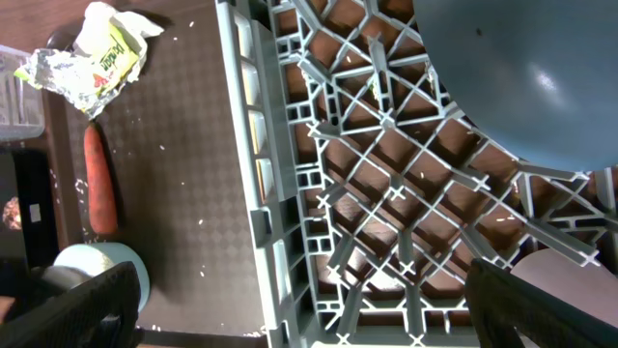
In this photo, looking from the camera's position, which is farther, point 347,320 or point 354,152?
point 354,152

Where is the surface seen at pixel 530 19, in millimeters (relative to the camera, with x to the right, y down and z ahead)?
(103, -70, 142)

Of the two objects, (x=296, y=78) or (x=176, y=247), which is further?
(x=176, y=247)

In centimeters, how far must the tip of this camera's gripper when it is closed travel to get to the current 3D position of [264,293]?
16.1

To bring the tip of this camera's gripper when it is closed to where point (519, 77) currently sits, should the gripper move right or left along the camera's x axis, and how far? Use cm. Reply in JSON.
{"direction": "right", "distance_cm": 10.2}

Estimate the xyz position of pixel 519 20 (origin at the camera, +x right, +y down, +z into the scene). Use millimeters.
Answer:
(99, -70, 144)

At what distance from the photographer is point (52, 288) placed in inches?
10.41

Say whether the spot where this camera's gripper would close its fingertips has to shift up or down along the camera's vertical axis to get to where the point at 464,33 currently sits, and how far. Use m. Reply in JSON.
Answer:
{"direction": "up", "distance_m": 0.103}

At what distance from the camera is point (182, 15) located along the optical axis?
0.35 metres

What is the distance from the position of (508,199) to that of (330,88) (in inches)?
7.46

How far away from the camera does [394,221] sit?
307mm

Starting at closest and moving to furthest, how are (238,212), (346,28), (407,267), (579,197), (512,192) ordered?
(407,267) → (579,197) → (512,192) → (346,28) → (238,212)

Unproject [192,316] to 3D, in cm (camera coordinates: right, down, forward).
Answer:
(-13.9, 17.6, 38.1)

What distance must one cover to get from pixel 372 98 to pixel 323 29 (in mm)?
80

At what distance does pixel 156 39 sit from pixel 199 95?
88 millimetres

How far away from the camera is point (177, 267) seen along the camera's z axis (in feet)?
1.25

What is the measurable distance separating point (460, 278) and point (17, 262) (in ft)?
1.74

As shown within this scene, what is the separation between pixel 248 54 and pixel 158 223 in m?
0.24

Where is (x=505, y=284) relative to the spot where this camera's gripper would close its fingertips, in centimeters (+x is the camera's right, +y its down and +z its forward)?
(5.0, -0.7, -1.7)

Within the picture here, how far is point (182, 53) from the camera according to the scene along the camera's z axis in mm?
357

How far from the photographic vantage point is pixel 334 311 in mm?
312

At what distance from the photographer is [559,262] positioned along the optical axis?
232mm

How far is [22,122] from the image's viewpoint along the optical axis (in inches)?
15.68

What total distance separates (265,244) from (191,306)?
203mm

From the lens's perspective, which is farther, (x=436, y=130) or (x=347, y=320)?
(x=436, y=130)

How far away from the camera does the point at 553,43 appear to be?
0.459 feet

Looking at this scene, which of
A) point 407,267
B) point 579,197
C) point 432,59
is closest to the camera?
point 432,59
